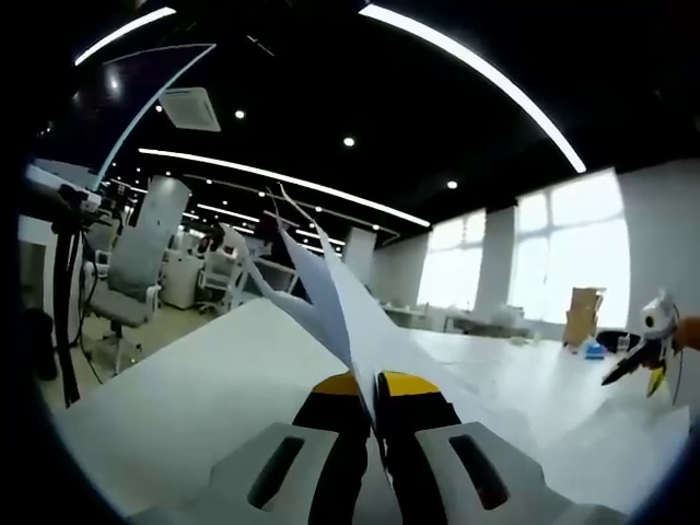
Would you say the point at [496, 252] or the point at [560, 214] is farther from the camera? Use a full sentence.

Comparing the point at [496, 252] with the point at [560, 214], the object at greater depth is the point at [496, 252].

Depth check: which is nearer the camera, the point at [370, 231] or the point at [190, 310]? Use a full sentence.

Looking at the point at [370, 231] and the point at [190, 310], what sits nearer the lens is the point at [190, 310].

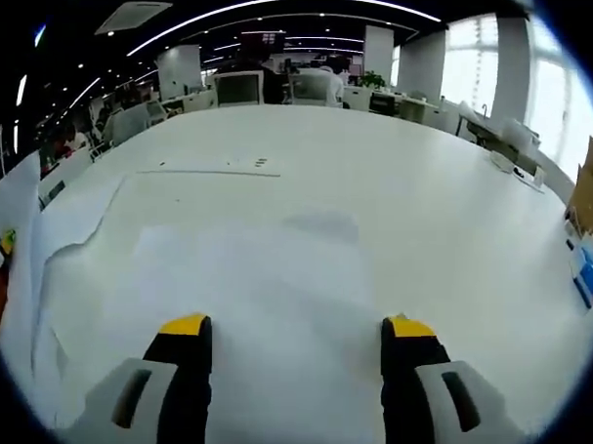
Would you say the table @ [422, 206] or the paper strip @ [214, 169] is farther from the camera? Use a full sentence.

Comparing the table @ [422, 206] with the paper strip @ [214, 169], the object at greater depth is the paper strip.

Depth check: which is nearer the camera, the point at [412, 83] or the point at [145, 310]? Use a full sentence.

Looking at the point at [412, 83] and the point at [145, 310], what sits nearer the lens is the point at [145, 310].

